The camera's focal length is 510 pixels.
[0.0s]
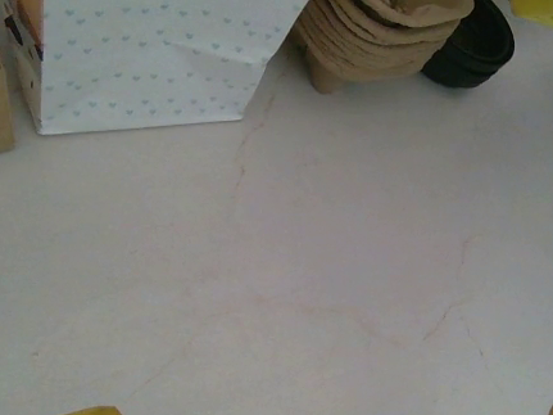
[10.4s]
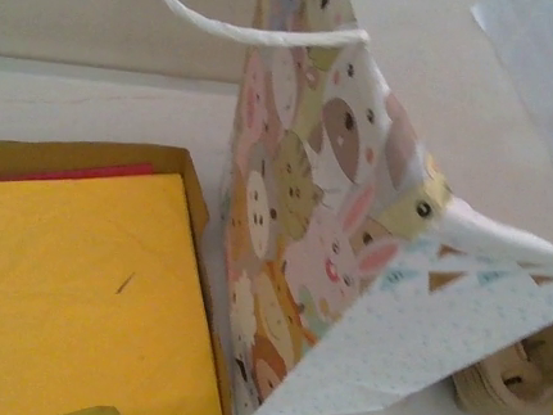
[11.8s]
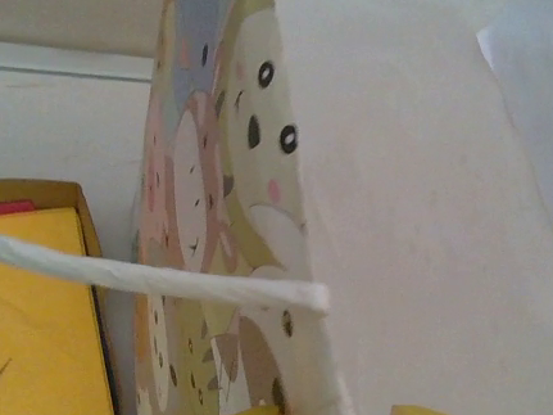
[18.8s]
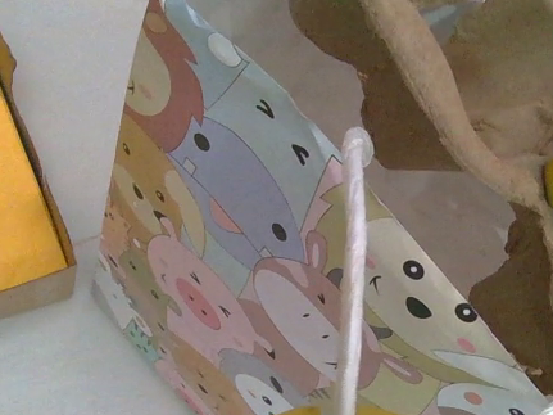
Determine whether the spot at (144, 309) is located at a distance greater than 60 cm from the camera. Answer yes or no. no
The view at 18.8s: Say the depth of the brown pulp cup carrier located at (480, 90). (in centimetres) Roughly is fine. Depth: 17 cm.
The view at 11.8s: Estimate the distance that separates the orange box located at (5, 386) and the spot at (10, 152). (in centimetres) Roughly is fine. My estimate is 15 cm.
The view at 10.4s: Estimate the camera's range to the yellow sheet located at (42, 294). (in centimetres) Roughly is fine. I'd say 34 cm.
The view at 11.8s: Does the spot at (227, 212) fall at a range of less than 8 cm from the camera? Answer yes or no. no
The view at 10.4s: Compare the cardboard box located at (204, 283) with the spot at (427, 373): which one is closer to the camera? Closer: the spot at (427, 373)
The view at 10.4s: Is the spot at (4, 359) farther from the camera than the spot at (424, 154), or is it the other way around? The spot at (4, 359).
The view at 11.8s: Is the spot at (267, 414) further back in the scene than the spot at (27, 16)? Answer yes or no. no
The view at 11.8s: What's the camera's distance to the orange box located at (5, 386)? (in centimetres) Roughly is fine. Around 27 cm.
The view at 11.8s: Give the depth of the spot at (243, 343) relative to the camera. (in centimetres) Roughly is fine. Around 10 cm.
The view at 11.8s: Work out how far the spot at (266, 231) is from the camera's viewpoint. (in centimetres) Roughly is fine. Looks like 9 cm.
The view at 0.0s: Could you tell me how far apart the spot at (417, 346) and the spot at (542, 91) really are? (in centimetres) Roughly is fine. I get 31 cm.
